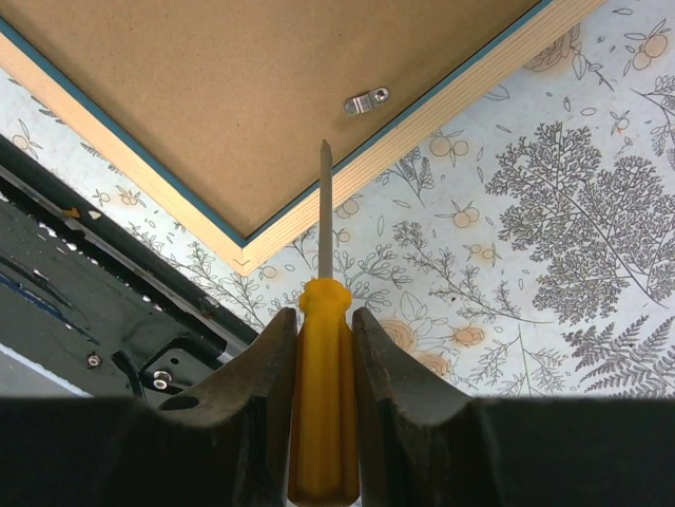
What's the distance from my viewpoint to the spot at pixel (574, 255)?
roughly 0.279 m
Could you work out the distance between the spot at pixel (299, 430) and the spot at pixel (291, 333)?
roughly 0.027 m
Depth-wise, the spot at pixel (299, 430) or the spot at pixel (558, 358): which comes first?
the spot at pixel (299, 430)
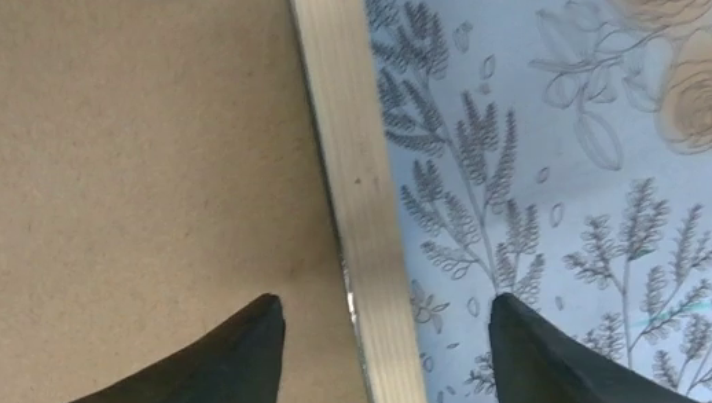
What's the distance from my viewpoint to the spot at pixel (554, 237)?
roughly 0.172 m
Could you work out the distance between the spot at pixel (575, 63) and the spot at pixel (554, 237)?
roughly 0.050 m
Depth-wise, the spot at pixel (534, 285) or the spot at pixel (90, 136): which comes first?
the spot at pixel (90, 136)
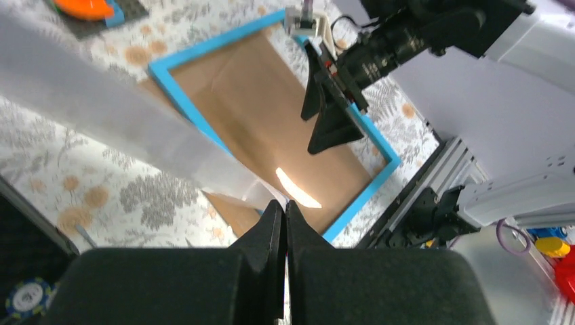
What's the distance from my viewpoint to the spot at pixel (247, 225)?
roughly 0.497 m
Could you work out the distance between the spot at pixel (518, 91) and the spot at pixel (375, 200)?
roughly 0.410 m
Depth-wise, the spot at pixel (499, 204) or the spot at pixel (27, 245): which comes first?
the spot at pixel (27, 245)
